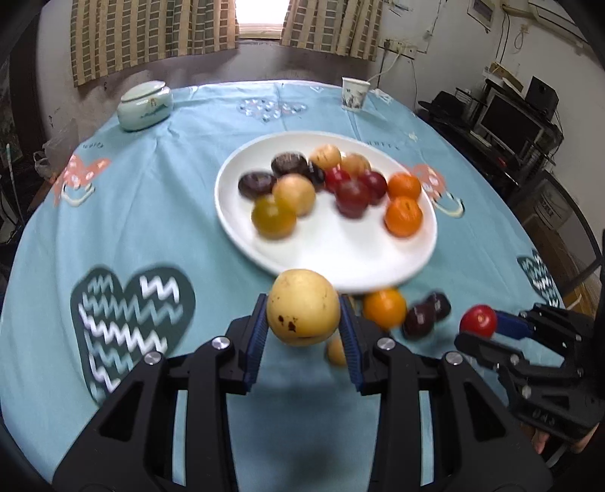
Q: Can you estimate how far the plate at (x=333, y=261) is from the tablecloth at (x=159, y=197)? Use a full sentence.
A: The tablecloth and the plate sit about 22.3 cm from each other.
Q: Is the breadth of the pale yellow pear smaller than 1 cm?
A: No.
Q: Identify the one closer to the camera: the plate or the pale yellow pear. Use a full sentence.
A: Between the pale yellow pear and the plate, the nearer to the camera turns out to be the pale yellow pear.
